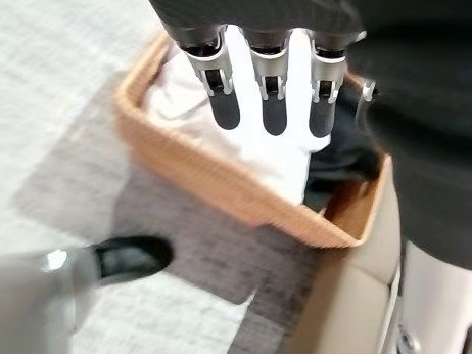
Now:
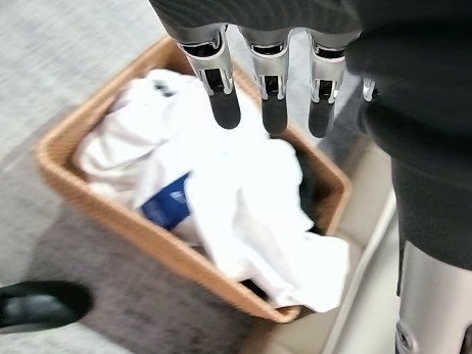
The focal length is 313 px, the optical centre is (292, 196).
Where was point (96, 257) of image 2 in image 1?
[168, 212]
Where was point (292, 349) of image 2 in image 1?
[367, 270]
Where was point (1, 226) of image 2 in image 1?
[80, 191]
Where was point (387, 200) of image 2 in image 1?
hidden
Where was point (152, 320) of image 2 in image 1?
[227, 265]
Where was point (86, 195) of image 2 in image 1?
[167, 140]
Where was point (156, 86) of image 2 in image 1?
hidden
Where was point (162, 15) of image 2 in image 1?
on the gripper
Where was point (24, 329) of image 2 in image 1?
[119, 280]
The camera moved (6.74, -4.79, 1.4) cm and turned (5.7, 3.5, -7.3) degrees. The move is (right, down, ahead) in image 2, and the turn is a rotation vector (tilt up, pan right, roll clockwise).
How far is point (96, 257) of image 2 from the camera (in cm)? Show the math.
Same point in image 1: (168, 212)
Lens distortion: small
Without the rotation = (168, 212) rotated by (-5.7, -3.5, 7.3) degrees = (141, 226)
Shift in x = 141 - 96 = 45 px
Pixels from centre = 141 - 292 = -151 px
Depth = (focal length * move right - pixels from centre * move ahead) / shift = (313 * 6.74 - (-151) * 1.4) / 45 = (2109.62 - (-211.4)) / 45 = 2321.02 / 45 = 51.6 cm
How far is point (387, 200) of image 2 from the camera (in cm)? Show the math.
Same point in image 1: hidden, so can't triangulate
Depth: about 57.5 cm
